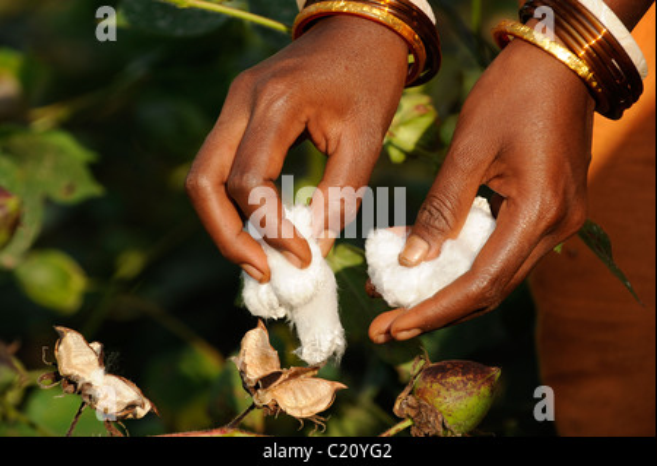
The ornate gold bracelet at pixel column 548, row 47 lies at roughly 537 mm from the camera.
